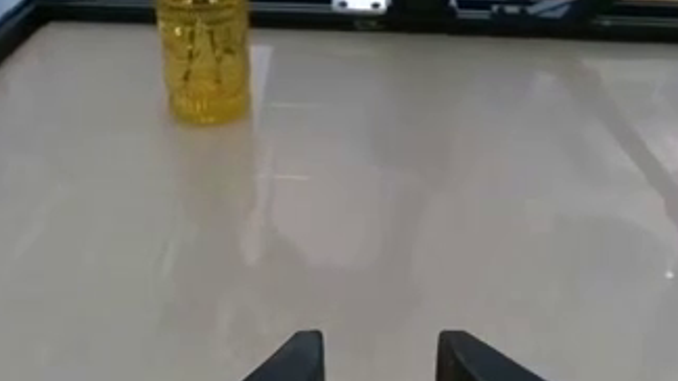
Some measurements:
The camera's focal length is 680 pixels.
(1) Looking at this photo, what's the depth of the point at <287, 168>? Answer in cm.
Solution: About 45.8 cm
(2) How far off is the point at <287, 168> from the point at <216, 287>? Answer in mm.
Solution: About 124 mm
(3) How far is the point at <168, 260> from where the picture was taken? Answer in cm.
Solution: About 37.4 cm
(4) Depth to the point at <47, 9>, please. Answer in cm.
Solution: About 65.5 cm
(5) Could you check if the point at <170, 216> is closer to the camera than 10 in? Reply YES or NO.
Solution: NO
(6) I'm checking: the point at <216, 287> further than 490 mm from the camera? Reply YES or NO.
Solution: NO
